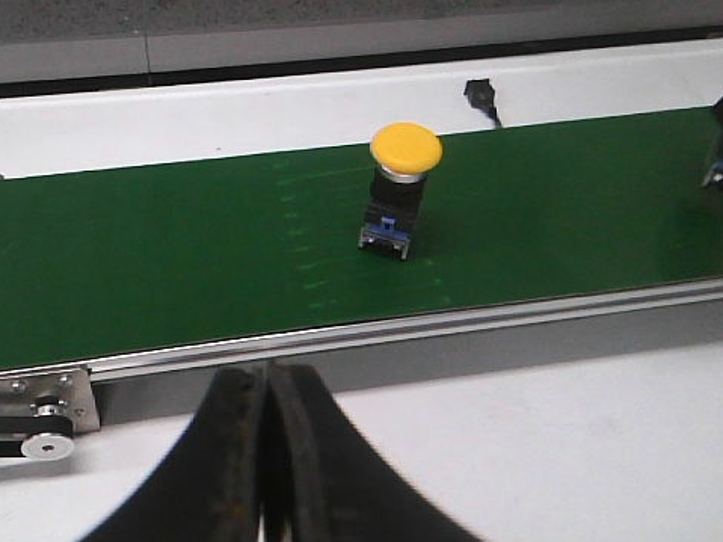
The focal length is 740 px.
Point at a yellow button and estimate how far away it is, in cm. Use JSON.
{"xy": [405, 147], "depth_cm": 38.2}
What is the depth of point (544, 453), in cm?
43.1
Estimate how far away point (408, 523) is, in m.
0.074
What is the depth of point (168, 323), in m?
0.406
